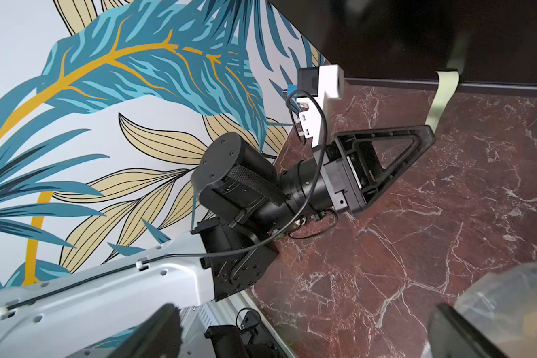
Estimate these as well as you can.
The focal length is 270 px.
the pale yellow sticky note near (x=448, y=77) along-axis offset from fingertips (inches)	8.2
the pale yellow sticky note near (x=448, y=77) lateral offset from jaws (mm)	138 right
